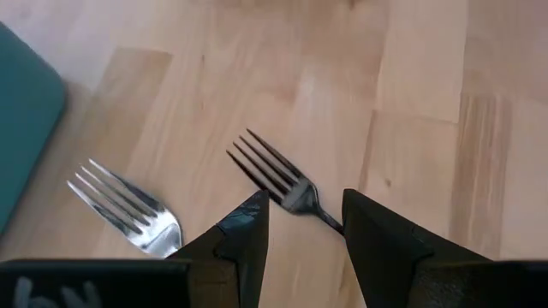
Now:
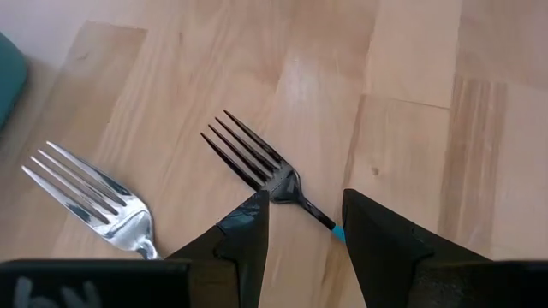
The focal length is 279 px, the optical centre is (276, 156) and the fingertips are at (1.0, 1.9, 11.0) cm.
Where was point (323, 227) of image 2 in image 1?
[339, 236]
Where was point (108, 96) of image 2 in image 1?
[137, 117]
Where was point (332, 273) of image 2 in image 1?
[349, 280]
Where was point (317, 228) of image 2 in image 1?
[334, 238]
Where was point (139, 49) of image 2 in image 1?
[165, 72]
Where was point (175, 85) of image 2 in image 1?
[199, 105]
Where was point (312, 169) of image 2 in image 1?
[328, 182]
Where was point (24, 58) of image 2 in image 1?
[62, 85]
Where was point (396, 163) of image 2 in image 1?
[408, 176]
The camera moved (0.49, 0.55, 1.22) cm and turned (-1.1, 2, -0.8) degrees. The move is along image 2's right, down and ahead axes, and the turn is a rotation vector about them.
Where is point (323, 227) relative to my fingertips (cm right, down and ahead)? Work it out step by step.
In image 1: (339, 236)
Lens distortion: small
Without the rotation = (339, 236) rotated by (1.1, -2, 0.8) degrees = (327, 230)
Parallax in x = 327 - 323 = 4 px, too small to triangulate
Depth ≈ 14.0 cm
Right of the camera = (x - centre x) · depth / focal length = (323 - 276) · 14.0 / 279 = 2.4 cm
Down from the camera = (y - centre y) · depth / focal length = (227 - 156) · 14.0 / 279 = 3.6 cm
Offset = (right, down, depth) - fingertips = (2.4, 3.6, 14.0) - (1.0, 1.9, 11.0) = (1.4, 1.7, 3.0) cm
Between the fingers? no
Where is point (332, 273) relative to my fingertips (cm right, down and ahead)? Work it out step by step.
In image 1: (349, 280)
Lens distortion: small
Without the rotation = (349, 280) rotated by (1.1, -2, 0.8) degrees = (336, 274)
Parallax in x = 336 - 332 = 4 px, too small to triangulate
Depth ≈ 13.3 cm
Right of the camera = (x - centre x) · depth / focal length = (332 - 276) · 13.3 / 279 = 2.7 cm
Down from the camera = (y - centre y) · depth / focal length = (273 - 156) · 13.3 / 279 = 5.6 cm
Offset = (right, down, depth) - fingertips = (2.7, 5.6, 13.3) - (1.0, 1.9, 11.0) = (1.7, 3.7, 2.3) cm
Between the fingers? no
